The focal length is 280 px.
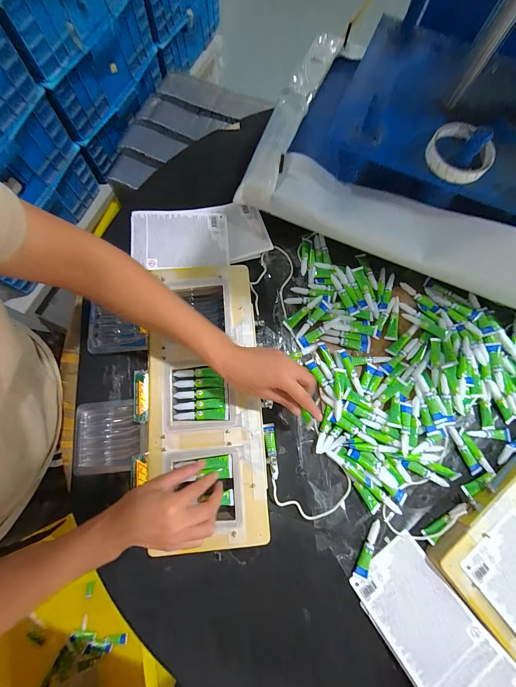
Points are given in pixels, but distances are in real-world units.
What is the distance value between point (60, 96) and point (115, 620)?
1.18 metres

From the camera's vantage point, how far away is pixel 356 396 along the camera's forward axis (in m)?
0.46

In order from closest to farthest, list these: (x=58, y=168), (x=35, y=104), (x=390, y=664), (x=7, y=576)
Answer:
(x=7, y=576) → (x=390, y=664) → (x=35, y=104) → (x=58, y=168)

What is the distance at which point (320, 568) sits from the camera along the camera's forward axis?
41.6cm

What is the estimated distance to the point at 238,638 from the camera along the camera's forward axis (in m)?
0.40

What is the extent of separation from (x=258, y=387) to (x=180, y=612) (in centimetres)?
33.9

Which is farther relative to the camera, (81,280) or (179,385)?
(179,385)

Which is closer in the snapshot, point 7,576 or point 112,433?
point 7,576

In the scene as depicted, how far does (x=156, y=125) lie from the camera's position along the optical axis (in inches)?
29.12

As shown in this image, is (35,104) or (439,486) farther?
(35,104)

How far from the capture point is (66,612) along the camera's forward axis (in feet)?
2.22

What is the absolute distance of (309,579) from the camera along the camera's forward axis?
0.41 metres

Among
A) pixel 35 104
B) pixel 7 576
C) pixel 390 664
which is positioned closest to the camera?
pixel 7 576

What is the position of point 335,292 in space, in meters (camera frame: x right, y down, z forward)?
(0.138, -0.091, 0.502)

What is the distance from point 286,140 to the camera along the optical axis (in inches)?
18.13

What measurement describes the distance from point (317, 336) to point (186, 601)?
437 mm

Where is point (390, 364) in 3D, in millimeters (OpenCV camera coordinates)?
(222, 35, 471)

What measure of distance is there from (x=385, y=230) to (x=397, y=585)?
52.6cm

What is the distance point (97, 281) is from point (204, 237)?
9.82 inches

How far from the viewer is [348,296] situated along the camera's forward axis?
0.49m

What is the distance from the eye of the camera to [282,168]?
0.44 m

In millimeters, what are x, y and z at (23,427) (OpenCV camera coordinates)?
(-297, 106, 356)

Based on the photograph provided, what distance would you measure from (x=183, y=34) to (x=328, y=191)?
764mm
